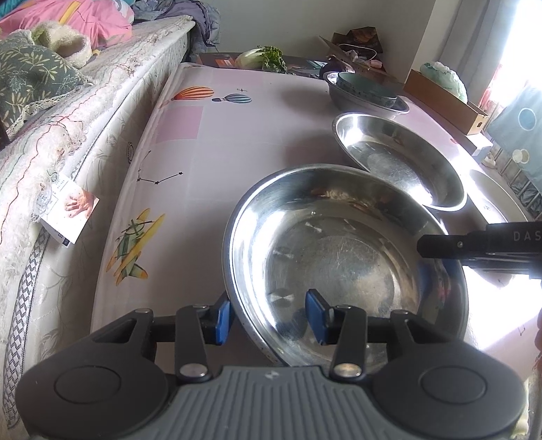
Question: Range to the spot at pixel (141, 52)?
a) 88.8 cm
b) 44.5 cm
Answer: b)

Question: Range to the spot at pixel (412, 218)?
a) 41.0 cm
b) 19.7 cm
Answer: b)

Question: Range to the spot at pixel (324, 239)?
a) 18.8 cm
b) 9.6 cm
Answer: a)

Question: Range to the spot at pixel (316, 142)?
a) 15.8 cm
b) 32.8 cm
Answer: b)

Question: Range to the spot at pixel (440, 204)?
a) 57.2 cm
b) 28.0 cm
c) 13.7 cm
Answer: b)

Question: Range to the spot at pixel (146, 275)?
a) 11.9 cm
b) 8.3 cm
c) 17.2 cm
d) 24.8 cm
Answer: c)

